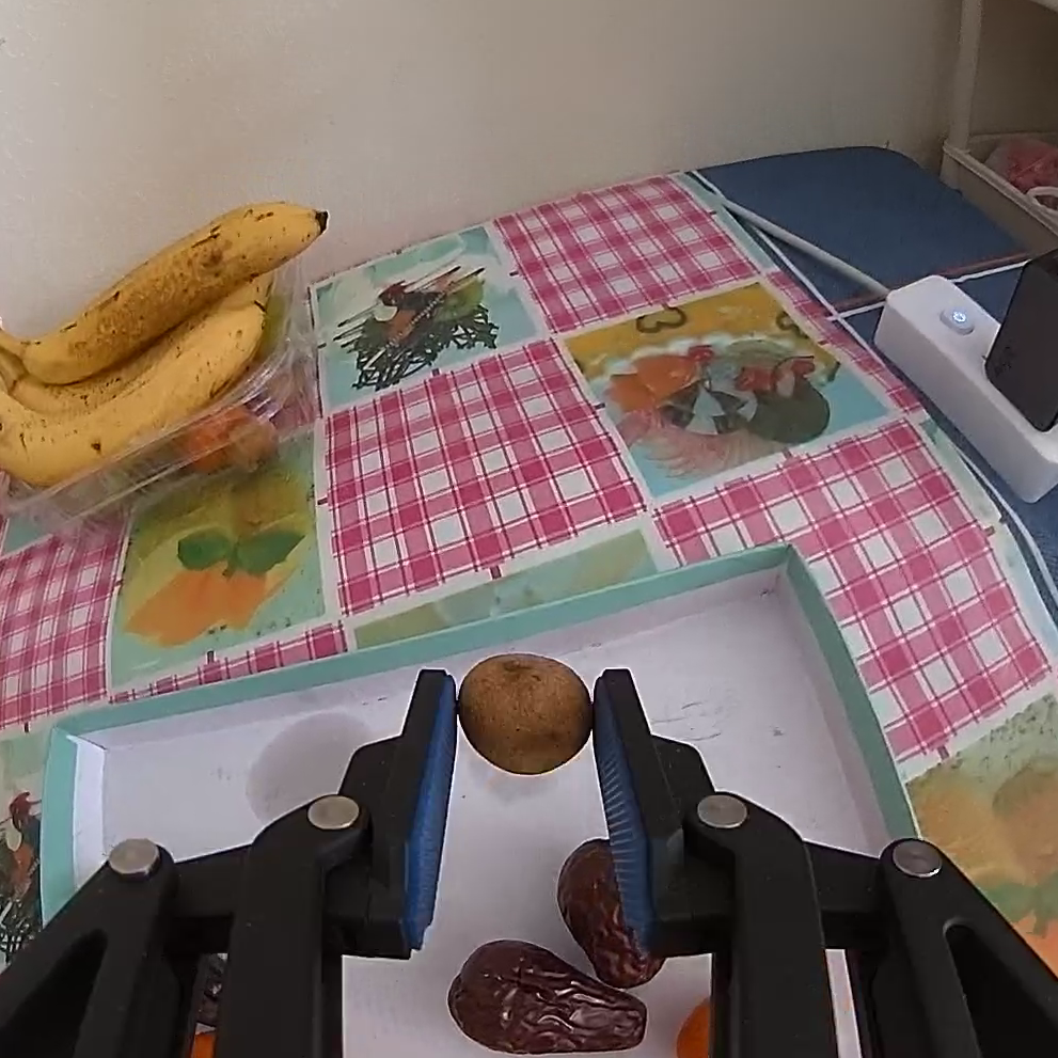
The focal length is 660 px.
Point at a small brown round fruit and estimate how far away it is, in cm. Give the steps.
Location: (522, 705)
Endpoints: (524, 654), (524, 773)
Size in the image = 773 - 654 = 119 px
True size ≈ 2.2 cm
Distance = focal length · true size / size in the image = 660 · 2.2 / 119 = 12.2 cm
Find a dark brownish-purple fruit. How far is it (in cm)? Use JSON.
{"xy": [517, 999], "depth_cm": 13.4}
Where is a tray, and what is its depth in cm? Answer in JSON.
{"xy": [736, 657], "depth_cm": 20.1}
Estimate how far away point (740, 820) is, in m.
0.072
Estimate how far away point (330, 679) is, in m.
0.206
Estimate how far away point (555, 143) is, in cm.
35.4
